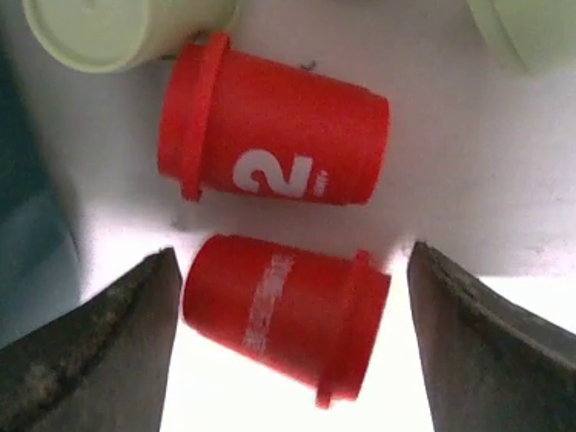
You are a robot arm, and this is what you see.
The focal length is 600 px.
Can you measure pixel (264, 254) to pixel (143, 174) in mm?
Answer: Roughly 43mm.
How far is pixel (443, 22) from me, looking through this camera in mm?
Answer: Roughly 124mm.
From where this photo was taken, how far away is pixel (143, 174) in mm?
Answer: Roughly 153mm.
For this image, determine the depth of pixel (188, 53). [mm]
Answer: Roughly 114mm.
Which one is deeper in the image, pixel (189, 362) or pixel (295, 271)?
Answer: Pixel (189, 362).
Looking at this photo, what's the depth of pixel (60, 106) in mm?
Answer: Roughly 149mm.
